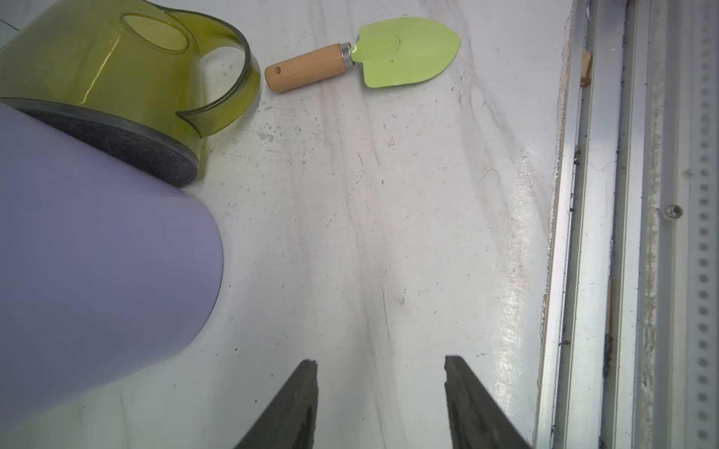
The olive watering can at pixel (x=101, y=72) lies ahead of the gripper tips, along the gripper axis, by 14.3 cm.
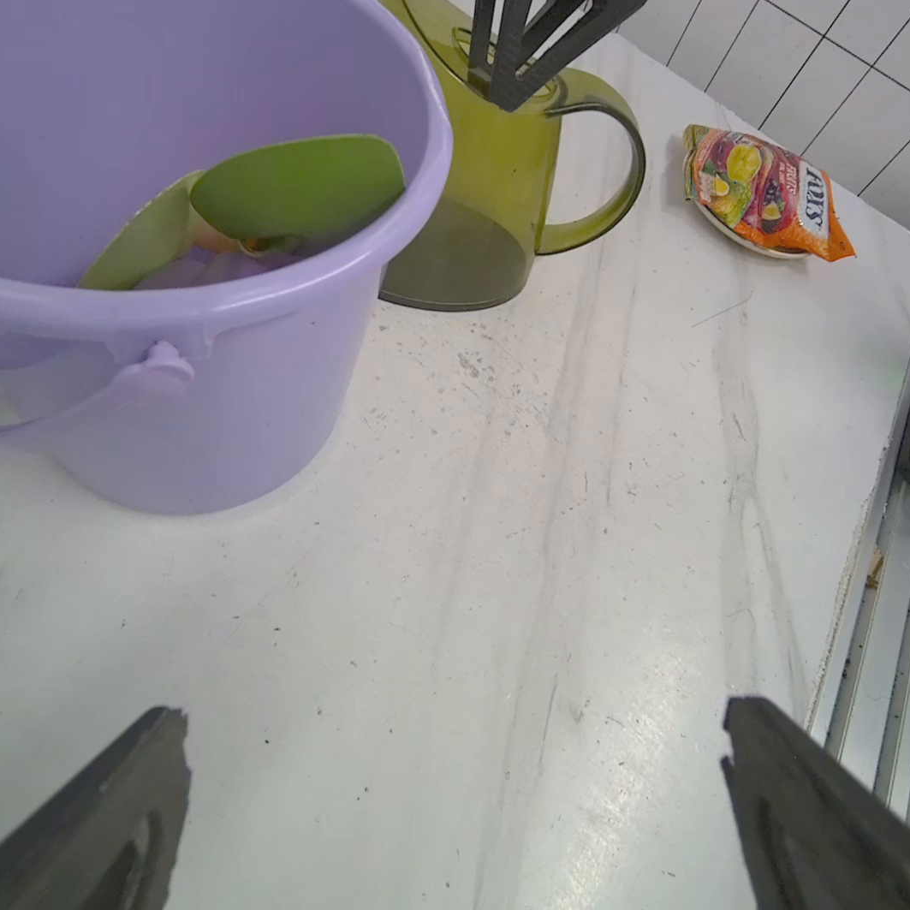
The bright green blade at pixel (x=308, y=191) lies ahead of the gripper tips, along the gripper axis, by 15.2 cm.
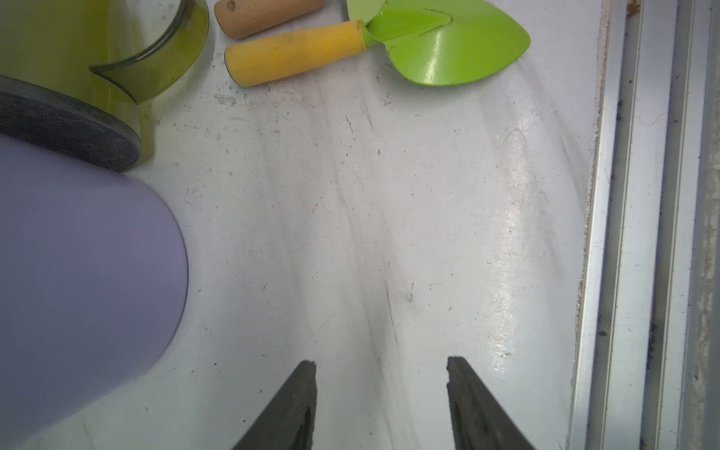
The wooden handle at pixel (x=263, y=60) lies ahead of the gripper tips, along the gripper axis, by 13.1 cm.
